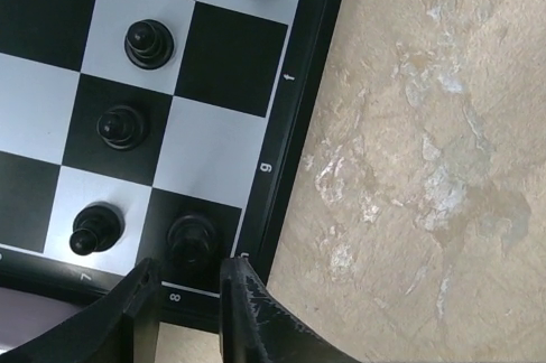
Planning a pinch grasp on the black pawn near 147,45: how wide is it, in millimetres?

16mm

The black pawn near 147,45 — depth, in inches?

6.0in

